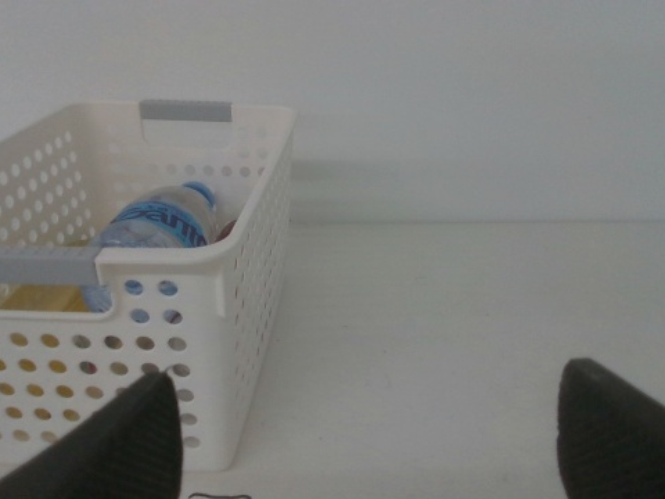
The range from the camera to point column 557, row 239 is 23.5 inches.
As the crow flies, point column 589, row 261 to point column 315, row 96 is 11.5 inches.
From the lens, point column 589, row 261 is about 21.8 inches away.
The depth of point column 315, row 96 is 23.2 inches.
Along the camera's viewing axis, point column 529, row 119 is 23.5 inches out.
The direct distance between point column 529, row 119 and point column 83, row 329 works out to 18.2 inches.
The estimated depth of point column 493, row 162 from the camera is 24.3 inches.
